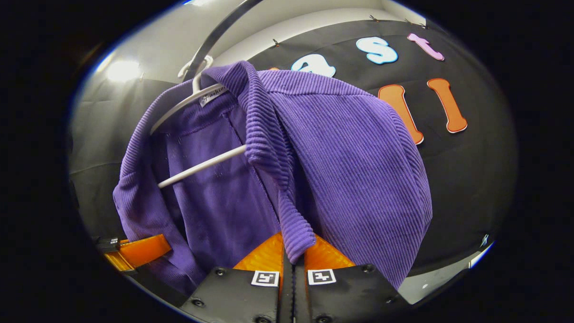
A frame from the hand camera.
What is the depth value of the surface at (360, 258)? approximately 9.9 centimetres
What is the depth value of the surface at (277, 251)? approximately 8.9 centimetres
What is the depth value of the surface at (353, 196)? approximately 10.8 centimetres
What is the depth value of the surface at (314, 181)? approximately 11.2 centimetres
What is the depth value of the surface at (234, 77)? approximately 11.4 centimetres
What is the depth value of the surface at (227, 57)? approximately 121.0 centimetres
